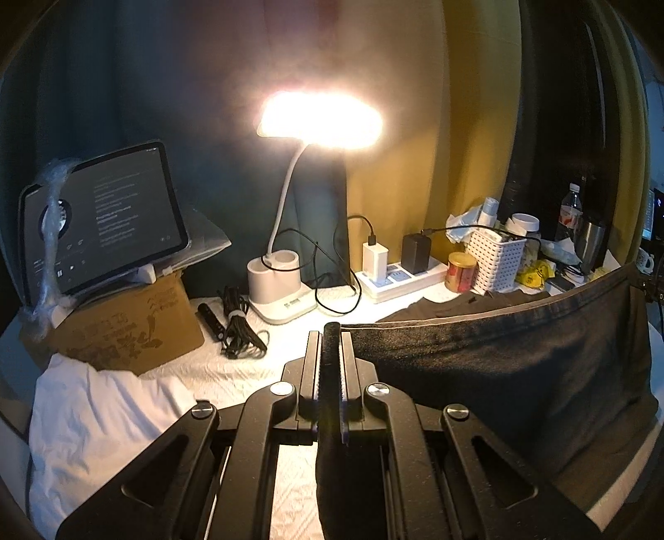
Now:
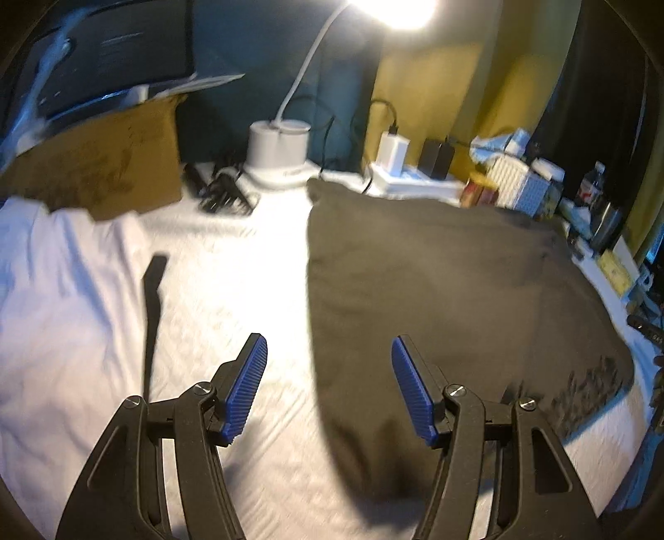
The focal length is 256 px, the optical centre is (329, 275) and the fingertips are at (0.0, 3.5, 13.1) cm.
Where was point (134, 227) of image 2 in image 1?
[179, 389]
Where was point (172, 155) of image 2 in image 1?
[189, 314]
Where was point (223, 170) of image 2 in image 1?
[233, 312]
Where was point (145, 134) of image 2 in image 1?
[162, 302]
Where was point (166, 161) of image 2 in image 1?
[185, 320]
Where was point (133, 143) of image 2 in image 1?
[155, 311]
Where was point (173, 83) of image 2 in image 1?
[174, 256]
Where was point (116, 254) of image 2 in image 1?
[171, 408]
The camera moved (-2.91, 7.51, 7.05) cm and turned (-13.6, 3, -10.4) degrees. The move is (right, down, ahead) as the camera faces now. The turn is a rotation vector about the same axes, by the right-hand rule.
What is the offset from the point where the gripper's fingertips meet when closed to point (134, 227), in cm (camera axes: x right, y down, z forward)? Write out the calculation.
In image 1: (179, 389)
Lens distortion: too large to triangulate
Estimated depth ≈ 16.0 cm
Right of the camera ≈ -15.8 cm
Down from the camera ≈ -3.9 cm
Offset = (right, down, depth) - fingertips = (-15.8, -3.9, 16.0) - (0.0, 3.5, 13.1) = (-15.8, -7.4, 2.9) cm
Is that point where the fingertips would close? no
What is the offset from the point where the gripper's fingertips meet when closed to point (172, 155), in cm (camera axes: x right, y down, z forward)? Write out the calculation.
In image 1: (189, 314)
Lens distortion: too large to triangulate
Estimated depth ≈ 21.6 cm
Right of the camera ≈ -17.0 cm
Down from the camera ≈ -12.9 cm
Offset = (right, down, depth) - fingertips = (-17.0, -12.9, 21.6) - (0.0, 3.5, 13.1) = (-17.0, -16.4, 8.5) cm
Is that point where the fingertips would close? no
